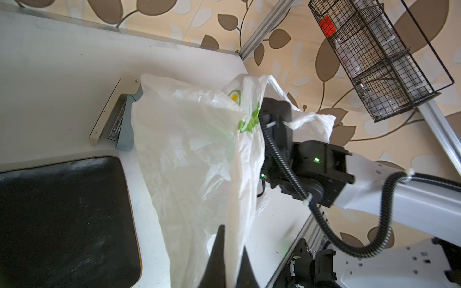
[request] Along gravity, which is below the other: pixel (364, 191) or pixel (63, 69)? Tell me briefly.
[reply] Pixel (63, 69) is lower.
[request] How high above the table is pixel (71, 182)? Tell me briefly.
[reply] It's 0.016 meters up.
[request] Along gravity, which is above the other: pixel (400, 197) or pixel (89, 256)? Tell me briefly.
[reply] It's pixel (400, 197).
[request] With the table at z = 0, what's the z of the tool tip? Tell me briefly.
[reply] The drop is 0.273 meters.
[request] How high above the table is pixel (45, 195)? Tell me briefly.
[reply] It's 0.015 meters up.
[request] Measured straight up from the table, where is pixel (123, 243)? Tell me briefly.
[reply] It's 0.017 meters up.
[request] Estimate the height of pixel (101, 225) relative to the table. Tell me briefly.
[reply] It's 0.015 meters up.
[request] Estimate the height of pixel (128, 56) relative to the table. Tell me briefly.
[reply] It's 0.000 meters up.
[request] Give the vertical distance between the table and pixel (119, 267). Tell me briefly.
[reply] It's 0.019 meters up.
